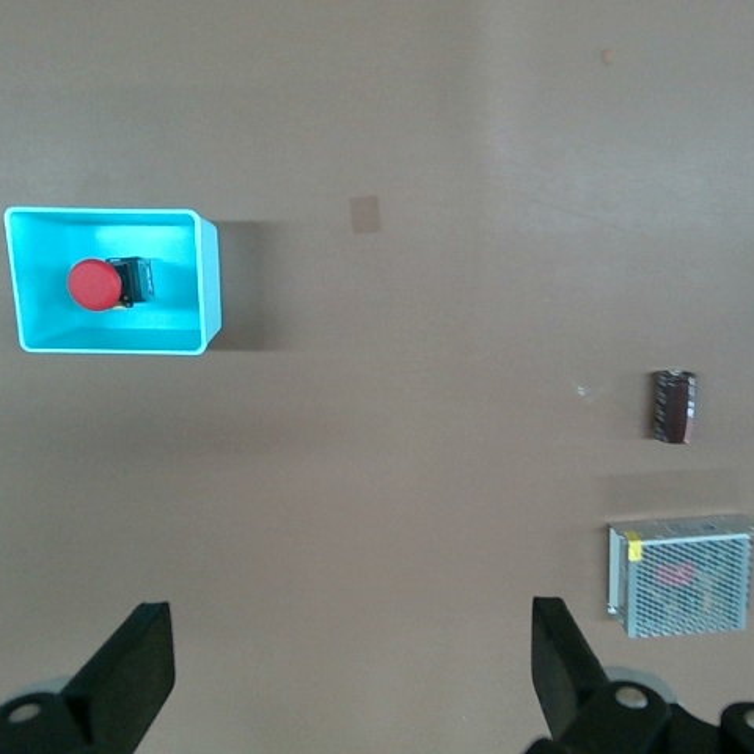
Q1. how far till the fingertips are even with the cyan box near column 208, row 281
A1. 318 mm.

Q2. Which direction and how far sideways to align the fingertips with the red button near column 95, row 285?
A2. Left: 211 mm.

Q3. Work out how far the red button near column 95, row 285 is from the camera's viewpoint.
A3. 447 mm.

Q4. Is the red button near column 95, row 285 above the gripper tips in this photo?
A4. Yes.

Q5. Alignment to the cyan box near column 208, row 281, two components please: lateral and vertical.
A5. Left: 135 mm / up: 114 mm.

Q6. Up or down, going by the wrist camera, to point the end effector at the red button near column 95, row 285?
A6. Up.

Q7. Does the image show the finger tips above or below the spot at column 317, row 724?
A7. Above.

